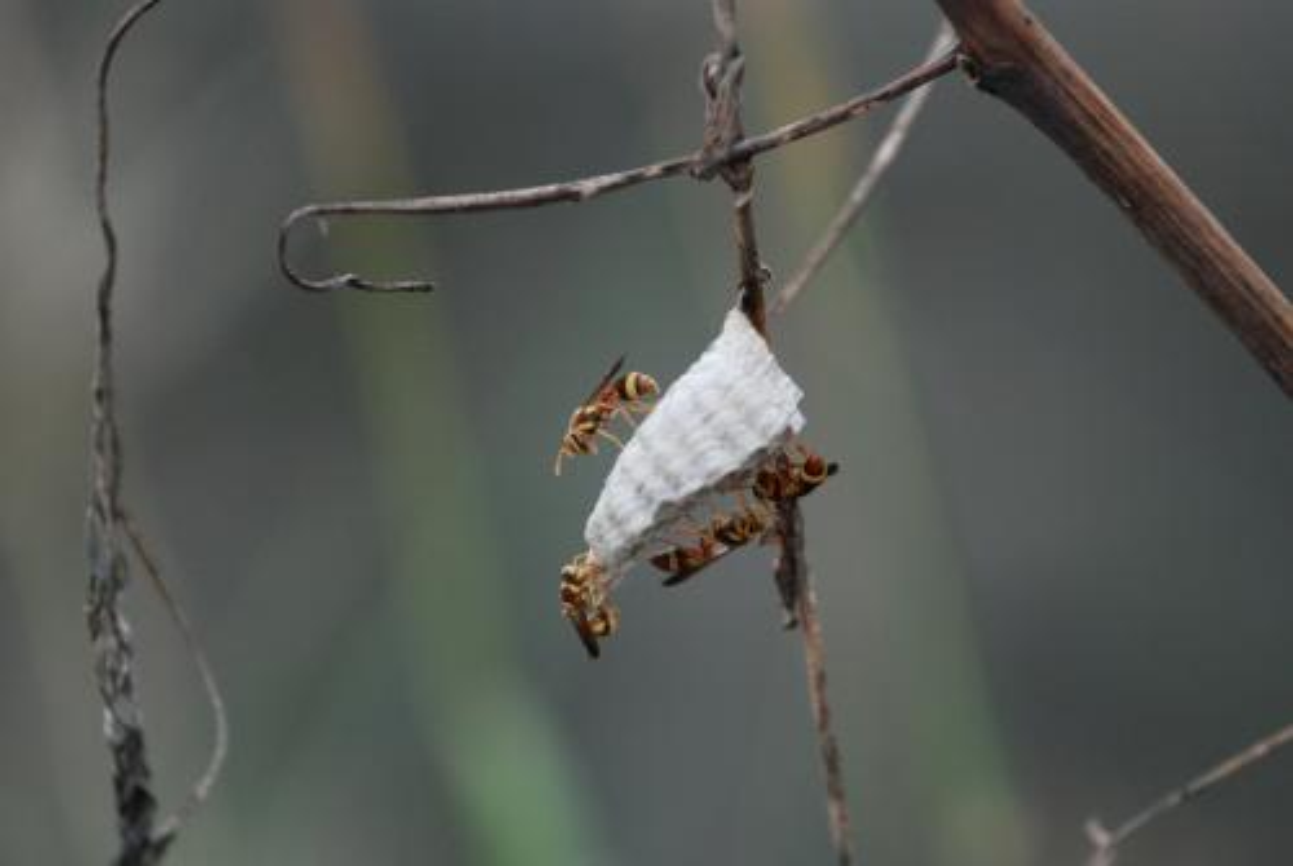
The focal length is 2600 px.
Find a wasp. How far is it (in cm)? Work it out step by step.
Pixel: (603, 412)
Opposite edges: (554, 464), (645, 373)
Apparent size = √((645 − 554)² + (464 − 373)²) = 129 px
Actual size ≈ 1.7 cm
Depth = focal length × actual size / apparent size = 2600 × 1.7 / 129 = 34.3 cm
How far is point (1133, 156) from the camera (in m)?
0.253
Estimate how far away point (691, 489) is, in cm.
26.5
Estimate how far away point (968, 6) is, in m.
0.252
